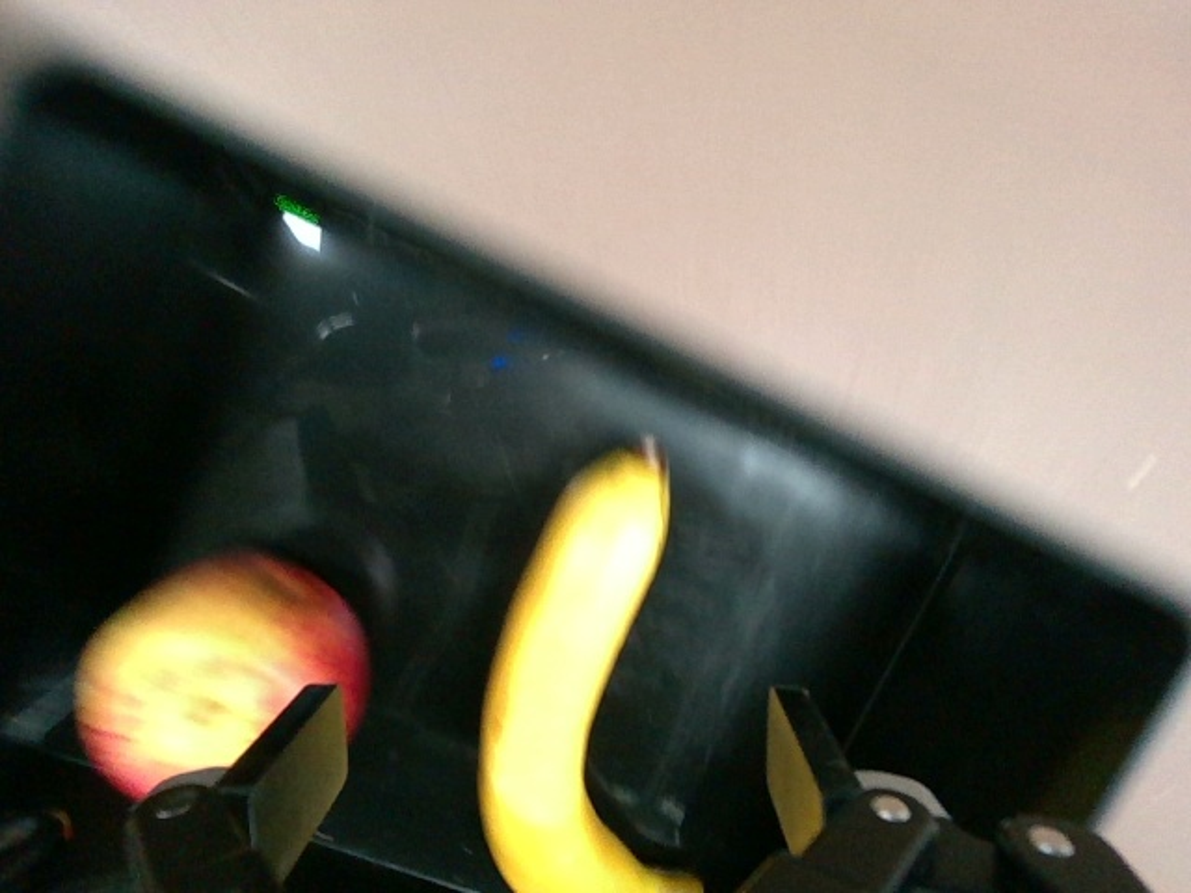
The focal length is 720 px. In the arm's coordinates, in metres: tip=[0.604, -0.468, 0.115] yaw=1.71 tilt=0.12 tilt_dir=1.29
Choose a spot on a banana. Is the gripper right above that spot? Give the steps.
Banana: pixel (561, 689)
Where the gripper would land: (545, 618)
Error right in the picture ~ 0.005 m
Error up in the picture ~ -0.024 m
Picture right, in the arm's axes = (cos(yaw), sin(yaw)) = (cos(1.71), sin(1.71)) = (-0.139, 0.990)
Picture up, in the arm's axes = (-sin(yaw), cos(yaw)) = (-0.990, -0.139)
Move = error right * picture right + error up * picture up = 0.005 * (-0.139, 0.990) + (-0.024) * (-0.990, -0.139) = (0.023, 0.008) m
New position = tip + move = (0.604, -0.468) + (0.023, 0.008) = (0.627, -0.460) m
Length of the move = sqrt(0.023**2 + 0.008**2) = 0.024 m
Lined up (within 0.02 m)? 0.024 >= 0.02, so no
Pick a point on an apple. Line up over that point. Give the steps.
Apple: pixel (213, 670)
Where the gripper would land: (545, 618)
Error right in the picture ~ -0.095 m
Error up in the picture ~ -0.003 m
Picture right, in the arm's axes = (cos(yaw), sin(yaw)) = (cos(1.71), sin(1.71)) = (-0.139, 0.990)
Picture up, in the arm's axes = (-sin(yaw), cos(yaw)) = (-0.990, -0.139)
Move = error right * picture right + error up * picture up = -0.095 * (-0.139, 0.990) + (-0.003) * (-0.990, -0.139) = (0.016, -0.094) m
New position = tip + move = (0.604, -0.468) + (0.016, -0.094) = (0.620, -0.562) m
Length of the move = sqrt(0.016**2 + (-0.094)**2) = 0.095 m
Lined up before moving (within 0.02 m)? 0.095 >= 0.02, so no
